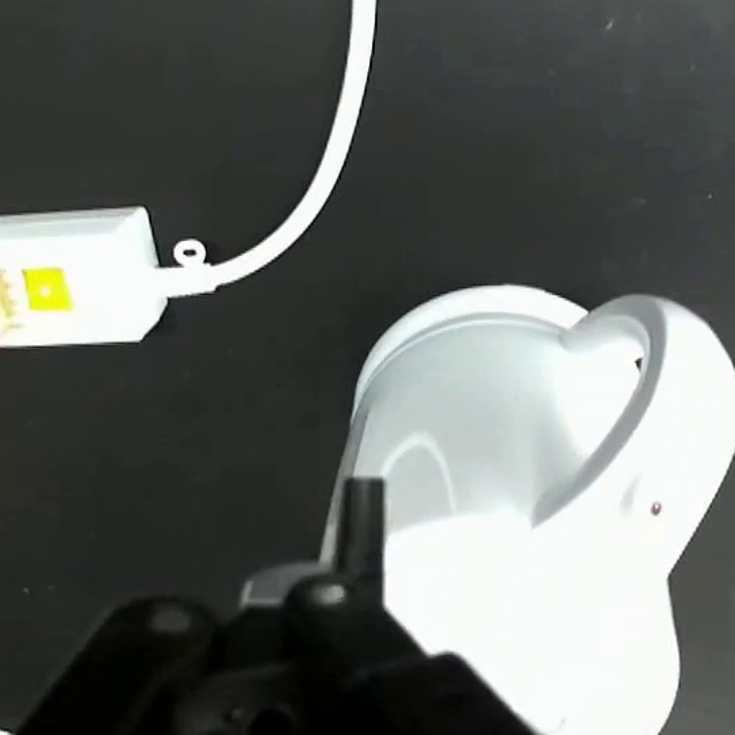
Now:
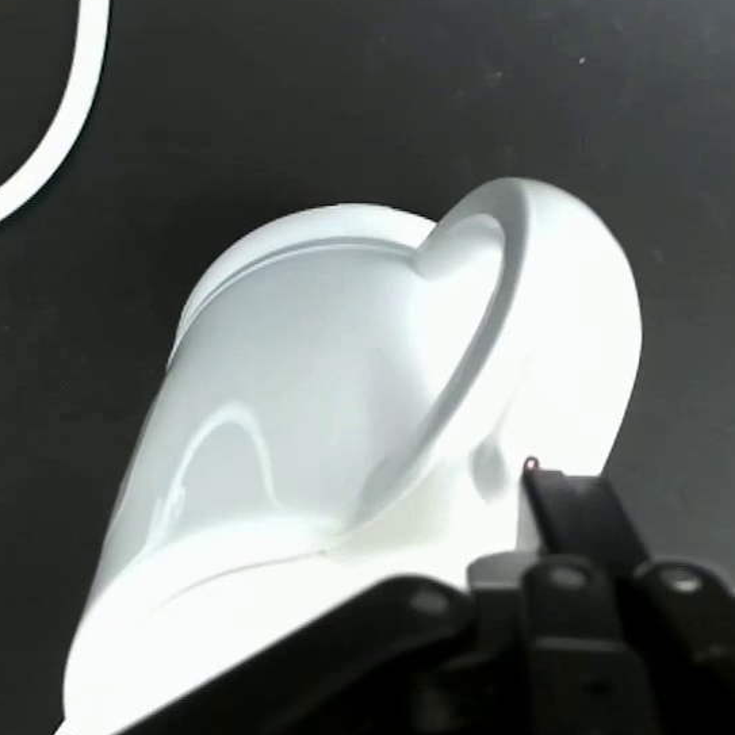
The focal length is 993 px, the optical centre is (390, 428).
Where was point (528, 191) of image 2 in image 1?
[665, 309]
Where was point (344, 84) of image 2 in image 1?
[522, 197]
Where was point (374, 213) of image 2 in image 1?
[533, 295]
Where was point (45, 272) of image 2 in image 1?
[269, 313]
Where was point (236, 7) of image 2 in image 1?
[448, 134]
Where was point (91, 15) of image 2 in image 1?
[340, 131]
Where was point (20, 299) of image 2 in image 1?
[246, 331]
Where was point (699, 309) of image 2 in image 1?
out of view
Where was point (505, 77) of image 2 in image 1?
[648, 203]
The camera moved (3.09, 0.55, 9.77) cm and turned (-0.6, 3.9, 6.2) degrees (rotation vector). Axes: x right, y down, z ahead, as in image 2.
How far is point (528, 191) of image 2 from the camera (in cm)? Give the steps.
In image 1: (665, 309)
Lens distortion: small
Without the rotation = (665, 309) rotated by (0.6, -3.9, -6.2) degrees = (579, 275)
Shift in y = 275 - 191 = 84 px
Pixels from centre = 275 - 428 = -153 px
Depth = (focal length · move down - pixels from centre · move ahead) / shift = (993 · 0.55 - (-153) · 9.77) / 84 = (546.15 - (-1494.81)) / 84 = 2040.96 / 84 = 24.3 cm
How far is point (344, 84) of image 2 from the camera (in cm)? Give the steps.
In image 1: (522, 197)
Lens distortion: small
Without the rotation = (522, 197) rotated by (0.6, -3.9, -6.2) degrees = (428, 178)
Shift in y = 178 - 84 = 94 px
Pixels from centre = 178 - 428 = -250 px
Depth = (focal length · move down - pixels from centre · move ahead) / shift = (993 · 0.55 - (-250) · 9.77) / 94 = (546.15 - (-2442.5)) / 94 = 2988.65 / 94 = 31.8 cm
